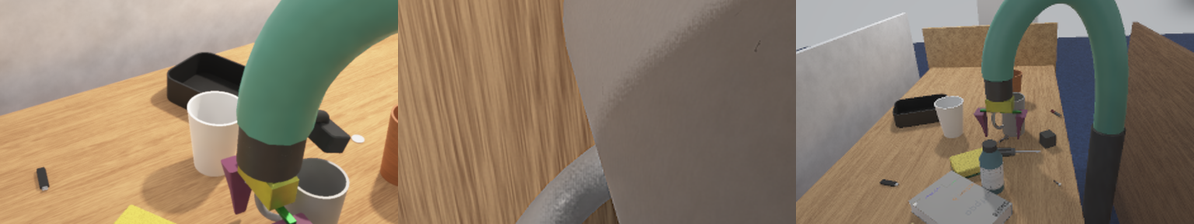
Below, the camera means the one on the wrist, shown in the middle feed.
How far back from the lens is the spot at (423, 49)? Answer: Approximately 12.6 centimetres.
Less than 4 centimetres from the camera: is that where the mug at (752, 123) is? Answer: Yes.
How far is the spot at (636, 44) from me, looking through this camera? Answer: Approximately 5.1 centimetres.
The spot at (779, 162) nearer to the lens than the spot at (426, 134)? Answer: Yes.
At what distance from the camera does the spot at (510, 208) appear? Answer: Approximately 14.1 centimetres.
